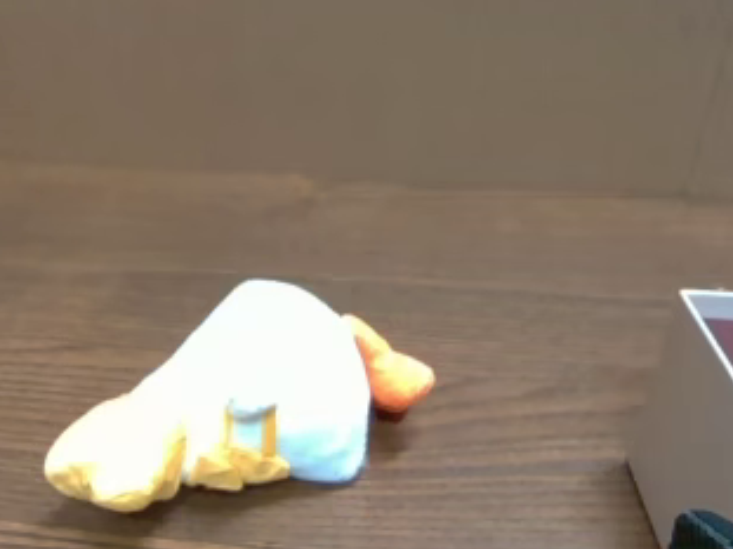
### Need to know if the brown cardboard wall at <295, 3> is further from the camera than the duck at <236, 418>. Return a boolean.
True

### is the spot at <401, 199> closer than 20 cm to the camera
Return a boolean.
False

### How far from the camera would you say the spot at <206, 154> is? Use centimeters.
60.8

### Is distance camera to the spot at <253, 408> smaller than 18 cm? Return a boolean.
False

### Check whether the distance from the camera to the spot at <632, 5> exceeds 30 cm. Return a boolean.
True

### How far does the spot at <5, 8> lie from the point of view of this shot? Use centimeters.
55.1

